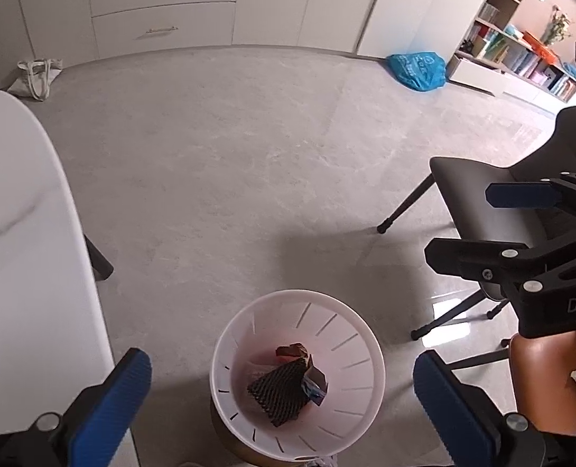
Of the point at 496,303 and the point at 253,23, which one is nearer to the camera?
the point at 496,303

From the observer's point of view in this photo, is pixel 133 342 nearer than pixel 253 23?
Yes

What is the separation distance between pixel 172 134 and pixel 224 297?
768 millimetres

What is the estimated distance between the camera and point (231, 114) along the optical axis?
4.661ft

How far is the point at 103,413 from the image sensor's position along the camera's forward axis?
7.1 cm

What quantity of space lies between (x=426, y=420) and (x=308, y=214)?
2.800ft

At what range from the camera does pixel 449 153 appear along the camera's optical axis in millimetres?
1622

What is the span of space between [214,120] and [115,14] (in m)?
0.910

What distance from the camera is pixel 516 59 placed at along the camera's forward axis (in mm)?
2018

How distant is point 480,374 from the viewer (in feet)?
3.311

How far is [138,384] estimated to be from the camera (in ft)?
0.318

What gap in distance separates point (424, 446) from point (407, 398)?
0.187m

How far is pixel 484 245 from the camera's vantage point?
0.409 ft

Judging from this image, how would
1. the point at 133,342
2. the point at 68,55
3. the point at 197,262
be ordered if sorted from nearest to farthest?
the point at 133,342
the point at 197,262
the point at 68,55

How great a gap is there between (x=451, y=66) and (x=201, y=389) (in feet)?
8.442

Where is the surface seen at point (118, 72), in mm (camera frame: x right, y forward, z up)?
(-924, 1480, 925)

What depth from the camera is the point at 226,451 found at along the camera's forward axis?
753 millimetres

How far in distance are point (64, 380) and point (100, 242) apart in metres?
0.966

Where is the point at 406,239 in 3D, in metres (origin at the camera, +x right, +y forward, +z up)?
(0.473, 1.243, -0.016)

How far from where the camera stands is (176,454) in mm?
722

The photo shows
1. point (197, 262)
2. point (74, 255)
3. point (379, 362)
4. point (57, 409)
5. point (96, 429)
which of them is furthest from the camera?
point (197, 262)

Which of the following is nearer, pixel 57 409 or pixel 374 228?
pixel 57 409

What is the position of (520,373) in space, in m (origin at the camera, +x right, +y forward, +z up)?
(0.570, 0.586, -0.321)
